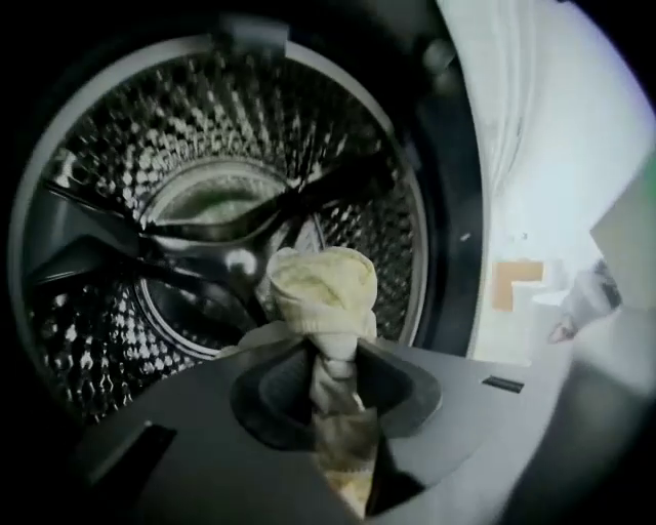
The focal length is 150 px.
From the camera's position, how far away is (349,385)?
0.084 metres

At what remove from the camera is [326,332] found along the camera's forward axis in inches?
3.41

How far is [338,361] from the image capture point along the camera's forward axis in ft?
0.283

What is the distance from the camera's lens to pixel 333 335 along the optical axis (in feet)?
0.284
